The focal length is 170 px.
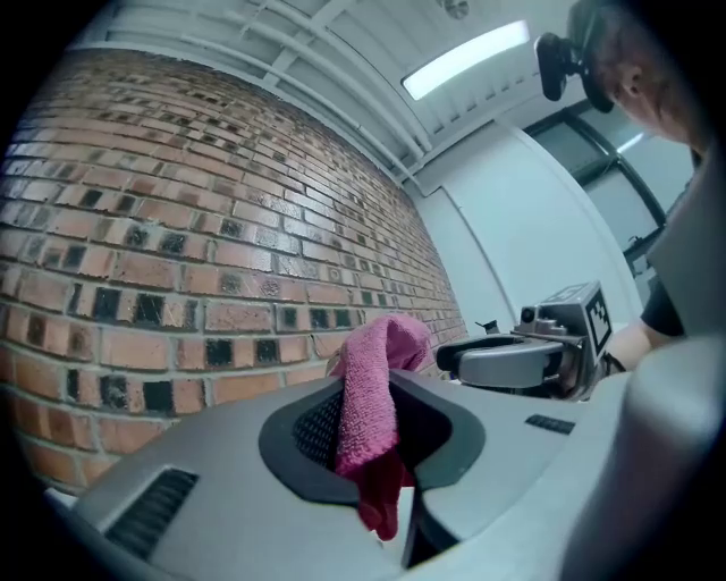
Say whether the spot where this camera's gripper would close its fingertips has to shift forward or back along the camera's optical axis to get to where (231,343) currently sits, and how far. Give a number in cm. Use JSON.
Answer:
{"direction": "forward", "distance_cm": 11.8}

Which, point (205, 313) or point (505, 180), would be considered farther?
point (505, 180)

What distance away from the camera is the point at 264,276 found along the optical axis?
1.027ft

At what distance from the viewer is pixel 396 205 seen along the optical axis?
118.1 cm

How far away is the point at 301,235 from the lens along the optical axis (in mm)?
422

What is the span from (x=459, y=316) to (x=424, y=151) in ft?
5.638

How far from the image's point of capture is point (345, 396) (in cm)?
8.4

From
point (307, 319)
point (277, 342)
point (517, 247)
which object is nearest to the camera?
point (277, 342)

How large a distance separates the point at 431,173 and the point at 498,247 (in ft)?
3.669

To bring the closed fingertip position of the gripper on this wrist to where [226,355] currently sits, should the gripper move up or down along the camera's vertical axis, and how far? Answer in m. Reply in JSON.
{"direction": "down", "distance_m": 0.052}

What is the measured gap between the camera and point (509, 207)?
3.600ft

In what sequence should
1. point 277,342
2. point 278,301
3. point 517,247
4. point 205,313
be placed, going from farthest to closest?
point 517,247 → point 278,301 → point 277,342 → point 205,313

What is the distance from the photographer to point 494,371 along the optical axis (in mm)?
103

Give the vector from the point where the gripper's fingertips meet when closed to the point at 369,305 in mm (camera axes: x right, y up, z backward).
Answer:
(7, 1, -402)

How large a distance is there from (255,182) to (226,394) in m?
0.481

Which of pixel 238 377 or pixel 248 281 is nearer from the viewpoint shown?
pixel 238 377

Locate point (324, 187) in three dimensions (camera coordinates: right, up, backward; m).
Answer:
(-0.150, 0.385, -0.591)

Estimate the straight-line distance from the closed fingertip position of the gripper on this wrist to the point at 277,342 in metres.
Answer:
0.245

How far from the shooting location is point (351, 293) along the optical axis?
477 millimetres

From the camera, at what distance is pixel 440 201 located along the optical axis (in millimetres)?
1555

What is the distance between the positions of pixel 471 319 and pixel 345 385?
4.926 feet

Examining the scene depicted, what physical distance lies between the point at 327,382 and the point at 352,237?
0.550m

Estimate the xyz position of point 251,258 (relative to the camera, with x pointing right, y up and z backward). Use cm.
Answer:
(-22.5, 6.0, -30.3)

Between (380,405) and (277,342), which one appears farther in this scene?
(277,342)

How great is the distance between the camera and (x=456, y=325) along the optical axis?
111.1 cm

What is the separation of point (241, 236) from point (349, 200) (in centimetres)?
51.3

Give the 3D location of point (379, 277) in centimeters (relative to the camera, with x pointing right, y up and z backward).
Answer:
(5.5, 4.0, -61.6)
